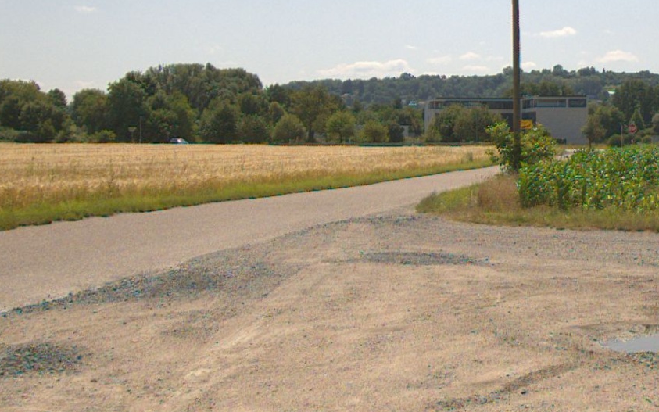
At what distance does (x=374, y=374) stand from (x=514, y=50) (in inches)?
1288

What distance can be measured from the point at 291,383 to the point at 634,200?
53.7 feet

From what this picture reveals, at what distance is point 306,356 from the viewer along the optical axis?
9237mm

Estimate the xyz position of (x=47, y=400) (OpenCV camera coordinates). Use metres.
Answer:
(-1.66, 1.09, 7.91)

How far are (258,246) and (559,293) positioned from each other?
6.27 meters

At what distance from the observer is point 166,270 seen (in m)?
15.2

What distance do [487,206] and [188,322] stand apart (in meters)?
13.7

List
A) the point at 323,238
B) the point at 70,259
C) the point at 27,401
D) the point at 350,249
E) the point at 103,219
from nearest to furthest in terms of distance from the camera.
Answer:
the point at 27,401 < the point at 70,259 < the point at 350,249 < the point at 323,238 < the point at 103,219

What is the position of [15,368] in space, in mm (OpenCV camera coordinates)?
(-2057, 1014, 8802)

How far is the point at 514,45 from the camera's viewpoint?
4031 centimetres

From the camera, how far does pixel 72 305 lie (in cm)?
1184

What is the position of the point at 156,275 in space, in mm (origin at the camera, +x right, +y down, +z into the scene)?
(-1904, 732, 14550)

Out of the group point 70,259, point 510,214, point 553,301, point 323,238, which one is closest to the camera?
point 553,301

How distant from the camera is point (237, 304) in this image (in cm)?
1177

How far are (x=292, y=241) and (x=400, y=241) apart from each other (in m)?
1.56

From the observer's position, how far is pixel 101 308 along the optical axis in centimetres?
1143

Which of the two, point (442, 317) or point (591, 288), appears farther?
point (591, 288)

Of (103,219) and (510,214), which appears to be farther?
(103,219)

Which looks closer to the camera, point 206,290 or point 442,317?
point 442,317

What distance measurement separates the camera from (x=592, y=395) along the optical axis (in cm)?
773

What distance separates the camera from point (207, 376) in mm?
8543

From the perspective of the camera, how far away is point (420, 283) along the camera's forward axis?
13.6m

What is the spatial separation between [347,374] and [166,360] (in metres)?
1.39
